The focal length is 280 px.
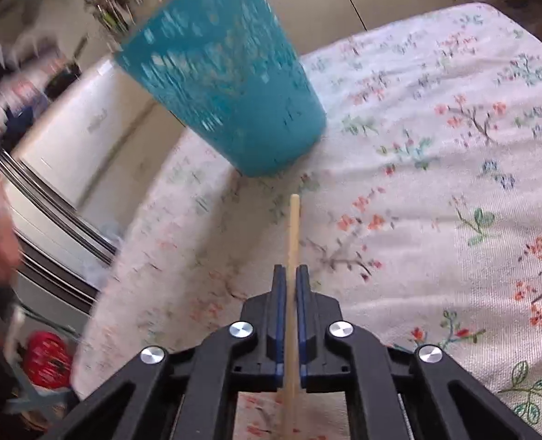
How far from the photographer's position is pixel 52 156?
0.89 meters

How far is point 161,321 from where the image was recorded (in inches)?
8.19

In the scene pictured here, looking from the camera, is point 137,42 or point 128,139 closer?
point 137,42

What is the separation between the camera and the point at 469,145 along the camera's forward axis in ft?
0.44

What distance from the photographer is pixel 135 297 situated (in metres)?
0.25

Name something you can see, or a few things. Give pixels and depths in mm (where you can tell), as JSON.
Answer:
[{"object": "single wooden chopstick", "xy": [292, 228]}, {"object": "cloth", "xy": [476, 182], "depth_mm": 121}]

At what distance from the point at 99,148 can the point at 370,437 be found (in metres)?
1.36

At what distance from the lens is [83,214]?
101.7 cm

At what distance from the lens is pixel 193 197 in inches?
11.70

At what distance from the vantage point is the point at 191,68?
0.16 metres

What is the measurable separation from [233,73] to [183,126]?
150.9 centimetres

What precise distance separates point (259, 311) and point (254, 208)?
13.5cm

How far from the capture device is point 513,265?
88mm

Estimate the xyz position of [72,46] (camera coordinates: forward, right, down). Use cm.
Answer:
(133.2, -142.4, -116.9)

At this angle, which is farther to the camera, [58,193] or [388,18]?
[58,193]

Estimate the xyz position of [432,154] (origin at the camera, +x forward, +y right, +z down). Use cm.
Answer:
(15.0, 9.8, -3.9)

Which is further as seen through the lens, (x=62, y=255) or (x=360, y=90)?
(x=62, y=255)

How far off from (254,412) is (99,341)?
21.9cm
